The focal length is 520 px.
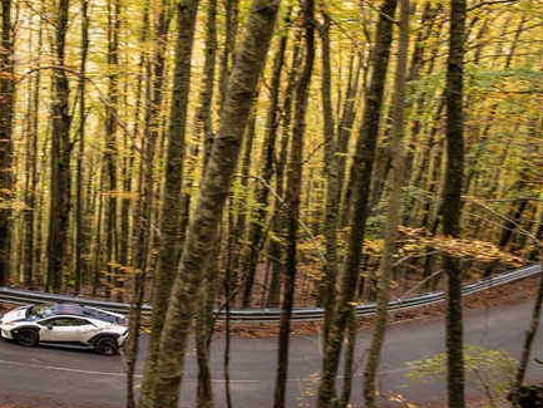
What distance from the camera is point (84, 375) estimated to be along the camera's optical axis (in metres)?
14.6

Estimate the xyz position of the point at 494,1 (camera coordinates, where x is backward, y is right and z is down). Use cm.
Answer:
(-886, 339, -312)

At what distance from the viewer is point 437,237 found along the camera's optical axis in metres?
9.25

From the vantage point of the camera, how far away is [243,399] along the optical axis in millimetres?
14748

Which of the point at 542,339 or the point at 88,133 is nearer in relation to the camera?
the point at 542,339

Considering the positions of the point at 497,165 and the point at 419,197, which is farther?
the point at 497,165

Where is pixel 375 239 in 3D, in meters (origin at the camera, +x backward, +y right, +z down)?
(-11.93, 2.22, 0.79)

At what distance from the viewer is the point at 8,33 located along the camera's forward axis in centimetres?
1575

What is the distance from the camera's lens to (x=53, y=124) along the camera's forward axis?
2040 centimetres

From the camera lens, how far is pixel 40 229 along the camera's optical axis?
28343 millimetres

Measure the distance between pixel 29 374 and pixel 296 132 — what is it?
37.4 ft

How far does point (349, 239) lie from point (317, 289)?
13557 millimetres

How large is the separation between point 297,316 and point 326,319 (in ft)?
33.1

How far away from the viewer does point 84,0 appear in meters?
17.3

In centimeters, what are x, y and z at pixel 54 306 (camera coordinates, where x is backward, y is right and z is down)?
(-1585, -701, 333)

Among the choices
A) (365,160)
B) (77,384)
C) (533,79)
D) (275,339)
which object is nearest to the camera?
(365,160)

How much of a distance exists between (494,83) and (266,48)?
22.4ft

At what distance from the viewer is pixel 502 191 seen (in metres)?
28.3

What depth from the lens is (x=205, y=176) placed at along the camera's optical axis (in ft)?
16.2

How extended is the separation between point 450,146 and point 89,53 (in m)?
14.6

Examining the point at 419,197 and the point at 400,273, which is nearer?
the point at 419,197

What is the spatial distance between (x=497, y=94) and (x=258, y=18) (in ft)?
22.3

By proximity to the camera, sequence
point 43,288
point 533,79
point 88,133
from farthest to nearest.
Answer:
point 88,133 > point 43,288 > point 533,79
